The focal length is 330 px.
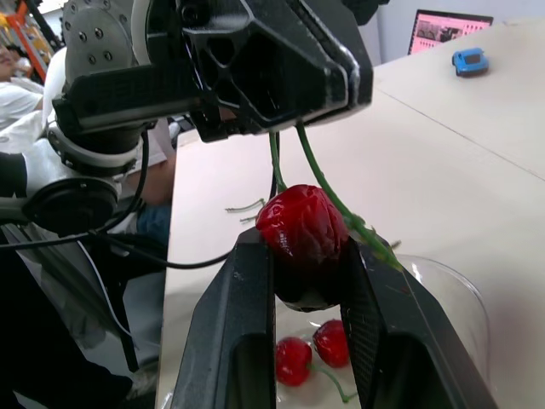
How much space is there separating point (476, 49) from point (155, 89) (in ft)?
1.954

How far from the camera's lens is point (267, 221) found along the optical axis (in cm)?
8.3

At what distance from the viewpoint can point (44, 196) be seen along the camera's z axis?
24.9 centimetres

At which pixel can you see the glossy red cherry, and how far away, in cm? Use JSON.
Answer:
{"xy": [302, 235], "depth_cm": 7.9}

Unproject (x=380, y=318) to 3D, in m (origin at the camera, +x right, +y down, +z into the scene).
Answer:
(0.020, 0.021, 0.061)

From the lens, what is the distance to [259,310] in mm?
62

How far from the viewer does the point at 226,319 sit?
61 millimetres

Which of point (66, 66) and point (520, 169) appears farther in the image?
point (520, 169)

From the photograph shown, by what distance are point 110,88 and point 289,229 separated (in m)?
0.096

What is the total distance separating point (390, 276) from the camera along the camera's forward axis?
2.74 inches

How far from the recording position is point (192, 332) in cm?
6.2

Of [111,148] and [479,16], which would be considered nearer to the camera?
[111,148]

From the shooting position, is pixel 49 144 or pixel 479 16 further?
pixel 479 16

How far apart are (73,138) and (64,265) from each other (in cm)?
83.5

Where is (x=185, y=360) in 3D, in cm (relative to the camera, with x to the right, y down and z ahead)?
(-1.5, 2.7, 5.8)

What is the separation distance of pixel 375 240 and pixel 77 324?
1147mm

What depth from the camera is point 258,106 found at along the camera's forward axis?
0.269ft

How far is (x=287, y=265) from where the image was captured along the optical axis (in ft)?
0.262
